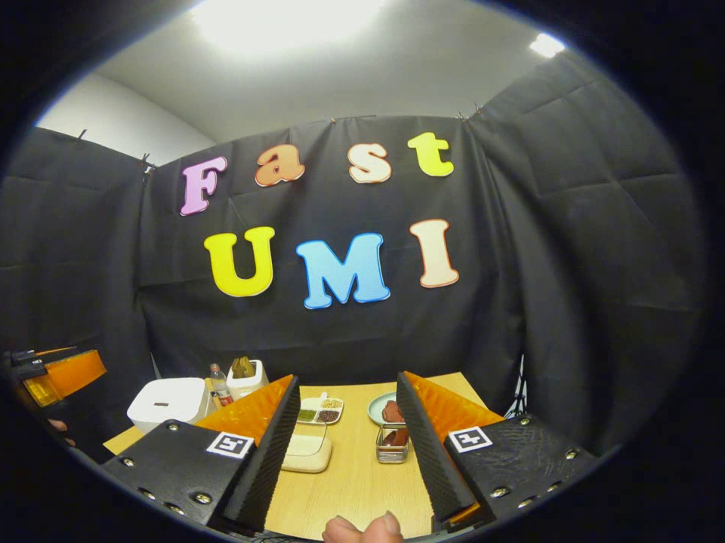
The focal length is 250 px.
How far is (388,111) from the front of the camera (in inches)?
89.88

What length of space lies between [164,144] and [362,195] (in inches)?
92.53

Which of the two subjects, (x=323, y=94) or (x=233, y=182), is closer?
(x=233, y=182)

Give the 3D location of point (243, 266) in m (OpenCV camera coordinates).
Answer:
(-0.486, -0.025, 0.911)

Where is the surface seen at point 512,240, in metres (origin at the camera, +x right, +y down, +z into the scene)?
(0.607, -0.144, 0.836)

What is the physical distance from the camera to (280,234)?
0.930m

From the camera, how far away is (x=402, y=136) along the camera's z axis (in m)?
0.998

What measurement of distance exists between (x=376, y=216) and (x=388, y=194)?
125 mm

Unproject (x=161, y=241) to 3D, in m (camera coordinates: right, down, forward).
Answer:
(-0.969, -0.174, 0.872)

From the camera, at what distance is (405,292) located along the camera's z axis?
94.2 cm

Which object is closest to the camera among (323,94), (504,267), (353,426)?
(353,426)

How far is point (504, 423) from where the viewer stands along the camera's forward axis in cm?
6.6

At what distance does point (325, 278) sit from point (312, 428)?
62.2cm

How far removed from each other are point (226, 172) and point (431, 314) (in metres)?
1.180

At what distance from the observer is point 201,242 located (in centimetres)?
89.8

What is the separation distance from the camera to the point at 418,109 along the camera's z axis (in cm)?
221.1

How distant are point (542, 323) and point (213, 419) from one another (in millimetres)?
956

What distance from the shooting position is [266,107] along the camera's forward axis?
193.5 cm

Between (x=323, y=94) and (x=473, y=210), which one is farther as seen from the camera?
(x=323, y=94)

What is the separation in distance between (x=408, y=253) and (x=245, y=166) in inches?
34.37

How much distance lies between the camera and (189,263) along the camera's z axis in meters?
0.885

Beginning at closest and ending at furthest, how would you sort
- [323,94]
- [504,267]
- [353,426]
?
[353,426] → [504,267] → [323,94]

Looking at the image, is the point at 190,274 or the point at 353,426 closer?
the point at 353,426
